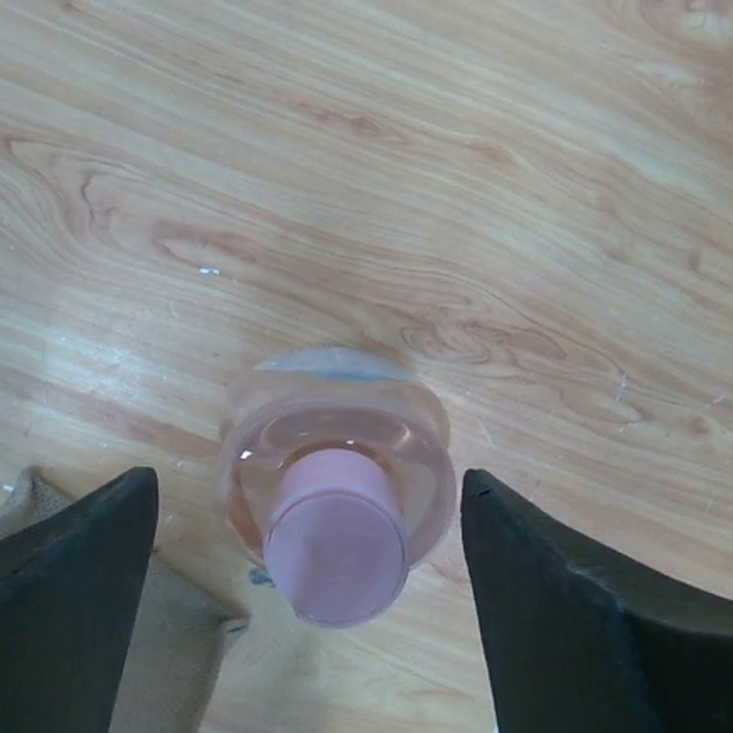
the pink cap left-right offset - right: 0.7 cm
